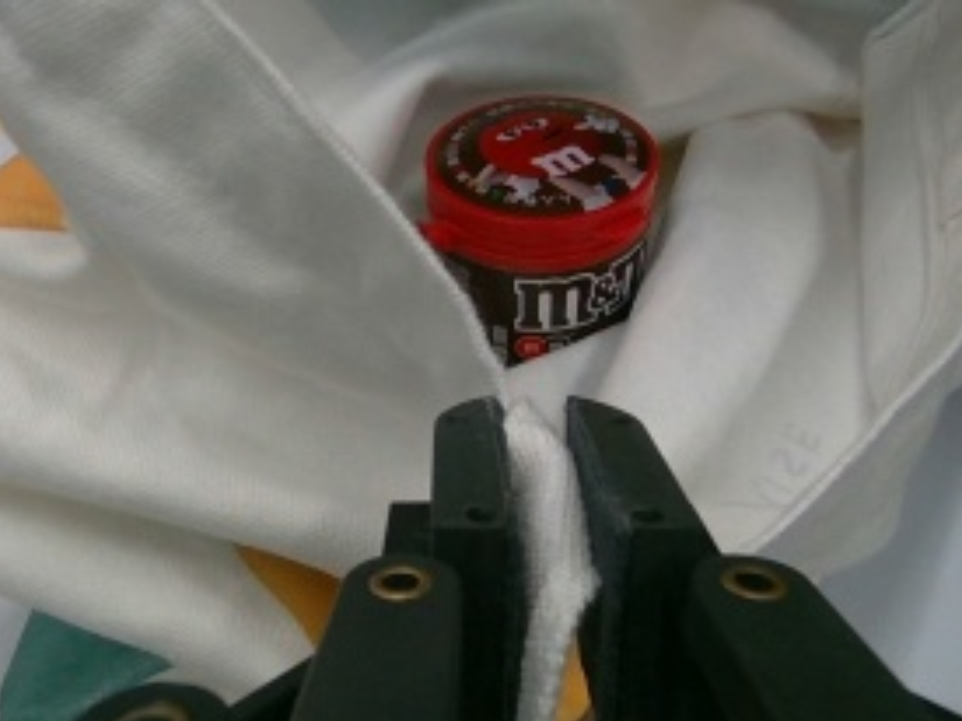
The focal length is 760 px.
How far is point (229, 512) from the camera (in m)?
0.14
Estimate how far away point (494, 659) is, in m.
0.08
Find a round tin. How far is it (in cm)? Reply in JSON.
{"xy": [540, 166], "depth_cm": 19.8}
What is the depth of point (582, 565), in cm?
8.7
